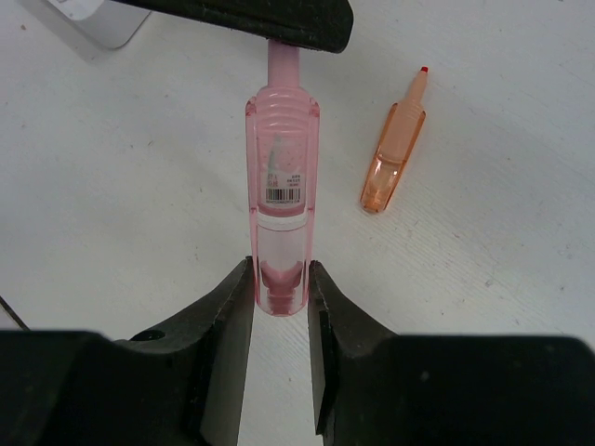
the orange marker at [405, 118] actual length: 4.7 inches
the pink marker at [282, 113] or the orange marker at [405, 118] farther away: The orange marker
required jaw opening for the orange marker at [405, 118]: 1.0 inches
